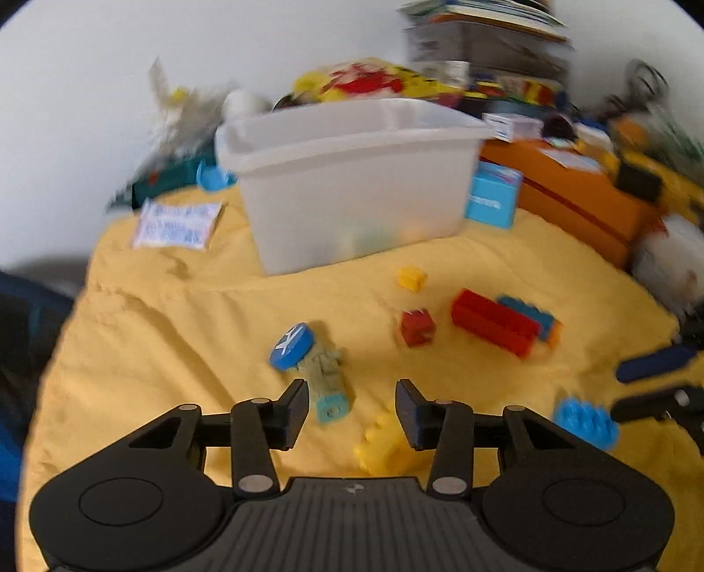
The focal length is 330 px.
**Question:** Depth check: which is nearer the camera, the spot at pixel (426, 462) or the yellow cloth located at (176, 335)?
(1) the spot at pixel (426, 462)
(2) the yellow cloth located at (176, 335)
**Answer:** (1) the spot at pixel (426, 462)

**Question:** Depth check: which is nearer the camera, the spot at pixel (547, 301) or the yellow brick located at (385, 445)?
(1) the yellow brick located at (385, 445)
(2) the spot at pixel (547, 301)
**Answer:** (1) the yellow brick located at (385, 445)

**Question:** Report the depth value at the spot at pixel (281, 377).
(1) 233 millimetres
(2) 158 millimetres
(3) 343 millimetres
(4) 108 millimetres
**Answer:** (1) 233 millimetres

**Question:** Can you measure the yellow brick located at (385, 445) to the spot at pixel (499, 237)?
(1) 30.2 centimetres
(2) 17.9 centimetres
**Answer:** (1) 30.2 centimetres

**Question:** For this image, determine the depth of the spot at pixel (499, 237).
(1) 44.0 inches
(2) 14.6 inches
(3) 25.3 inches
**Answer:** (2) 14.6 inches

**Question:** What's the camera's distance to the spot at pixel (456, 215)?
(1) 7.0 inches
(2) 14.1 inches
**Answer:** (2) 14.1 inches

